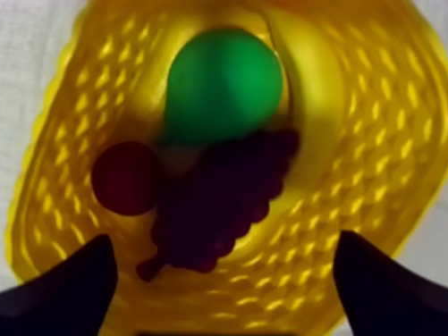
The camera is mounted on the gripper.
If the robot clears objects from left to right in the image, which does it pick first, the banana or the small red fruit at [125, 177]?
the small red fruit
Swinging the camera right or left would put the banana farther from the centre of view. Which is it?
left
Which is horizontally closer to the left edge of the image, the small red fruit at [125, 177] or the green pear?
the small red fruit
